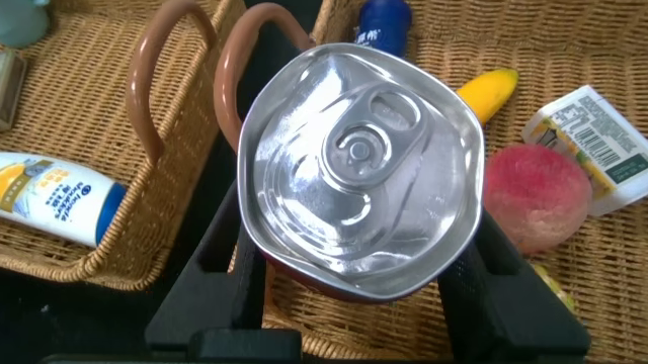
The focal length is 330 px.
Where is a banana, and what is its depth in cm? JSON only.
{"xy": [486, 90], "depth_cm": 25.5}
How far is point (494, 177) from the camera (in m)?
0.195
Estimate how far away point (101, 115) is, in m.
0.343
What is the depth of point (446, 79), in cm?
30.5
